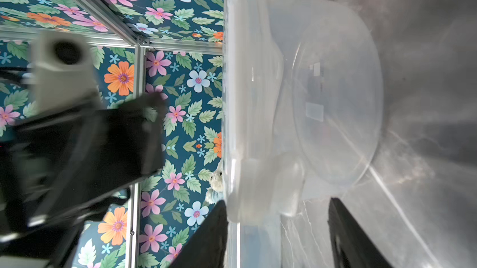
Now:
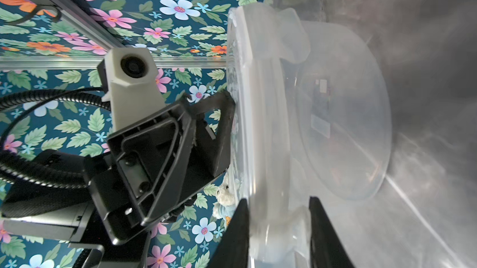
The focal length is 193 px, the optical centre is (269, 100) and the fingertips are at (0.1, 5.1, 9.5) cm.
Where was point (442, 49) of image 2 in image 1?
[442, 46]
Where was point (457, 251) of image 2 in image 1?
[439, 258]
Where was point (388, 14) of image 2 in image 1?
[392, 5]
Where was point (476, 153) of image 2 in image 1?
[468, 159]
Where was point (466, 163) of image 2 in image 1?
[457, 168]
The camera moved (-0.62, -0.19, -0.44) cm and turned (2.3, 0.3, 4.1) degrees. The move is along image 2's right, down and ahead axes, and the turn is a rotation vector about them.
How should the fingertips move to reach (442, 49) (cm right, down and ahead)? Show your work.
Match in image 1: (442, 46)
Lens distortion: small
Without the rotation = (442, 46) rotated by (-2.3, -0.3, -4.1) degrees = (434, 43)
Shift in x = 434 - 442 = -8 px, too small to triangulate
Depth ≈ 8.6 cm
Right of the camera ≈ 7.7 cm
Down from the camera ≈ -2.1 cm
Offset = (right, down, depth) - fingertips = (7.7, -2.1, 8.6) - (0.1, 5.1, 9.5) = (7.6, -7.2, -0.9) cm
Between the fingers? no
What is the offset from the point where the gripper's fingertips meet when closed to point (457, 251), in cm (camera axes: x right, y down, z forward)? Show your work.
Match in image 1: (439, 258)
Lens distortion: small
Without the rotation = (439, 258) rotated by (-2.3, -0.3, -4.1) degrees = (454, 257)
Shift in y = 257 - 251 = 6 px, too small to triangulate
Depth ≈ 8.4 cm
Right of the camera ≈ 8.2 cm
Down from the camera ≈ 6.2 cm
Offset = (right, down, depth) - fingertips = (8.2, 6.2, 8.4) - (0.1, 5.1, 9.5) = (8.1, 1.1, -1.1) cm
Between the fingers? no
